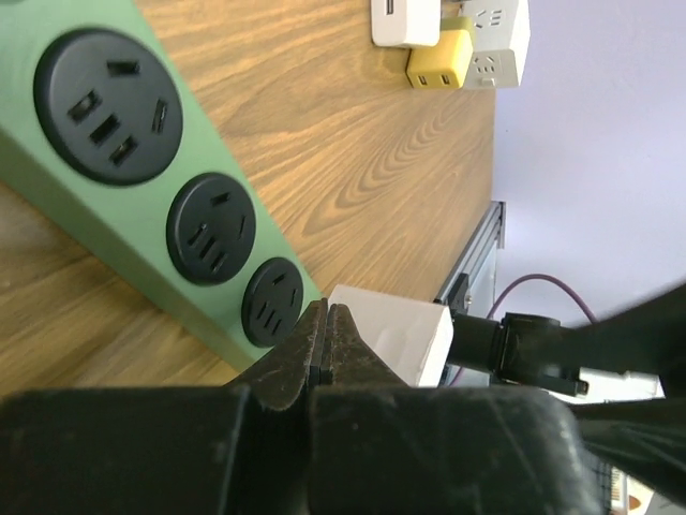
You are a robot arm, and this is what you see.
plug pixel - [396, 334]
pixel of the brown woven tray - No brown woven tray in view
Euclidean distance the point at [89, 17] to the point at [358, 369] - 97 mm
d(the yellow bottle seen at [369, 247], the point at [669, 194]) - No yellow bottle visible
